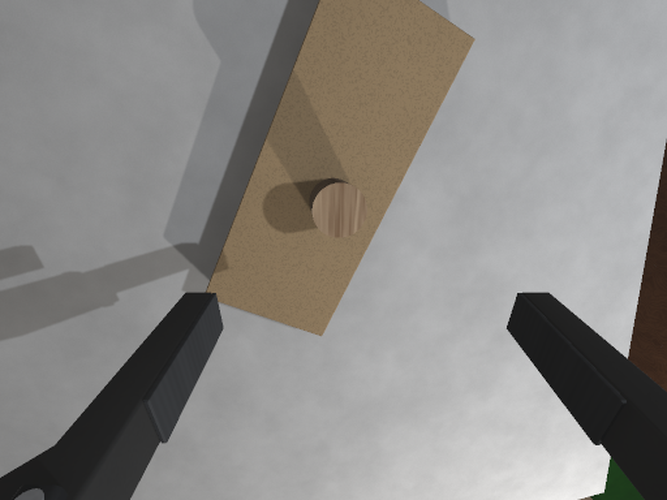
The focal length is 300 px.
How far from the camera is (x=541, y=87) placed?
244 millimetres

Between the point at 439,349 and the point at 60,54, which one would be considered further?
the point at 439,349

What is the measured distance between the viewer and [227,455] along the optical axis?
12.67 inches

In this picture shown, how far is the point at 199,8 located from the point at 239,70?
0.042 m

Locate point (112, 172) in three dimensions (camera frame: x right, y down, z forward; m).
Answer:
(-0.165, -0.058, 0.224)

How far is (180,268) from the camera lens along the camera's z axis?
25.3cm

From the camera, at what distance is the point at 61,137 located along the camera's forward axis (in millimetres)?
214

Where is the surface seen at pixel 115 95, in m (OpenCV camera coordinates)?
(-0.153, -0.108, 0.210)

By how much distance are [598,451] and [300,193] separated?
1.702 ft

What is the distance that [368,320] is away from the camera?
29.2 centimetres

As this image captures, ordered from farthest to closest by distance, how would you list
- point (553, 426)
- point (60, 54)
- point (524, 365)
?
point (553, 426) → point (524, 365) → point (60, 54)

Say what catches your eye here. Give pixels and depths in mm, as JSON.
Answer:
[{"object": "cylinder", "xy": [338, 207], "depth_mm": 189}, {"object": "box", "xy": [336, 130], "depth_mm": 210}]

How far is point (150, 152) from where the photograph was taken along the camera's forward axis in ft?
0.734

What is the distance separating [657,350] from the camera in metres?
0.509

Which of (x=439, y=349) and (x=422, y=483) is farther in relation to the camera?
(x=422, y=483)

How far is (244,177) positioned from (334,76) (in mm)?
99

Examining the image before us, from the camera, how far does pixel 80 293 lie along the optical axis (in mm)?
249

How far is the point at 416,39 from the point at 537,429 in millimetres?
445
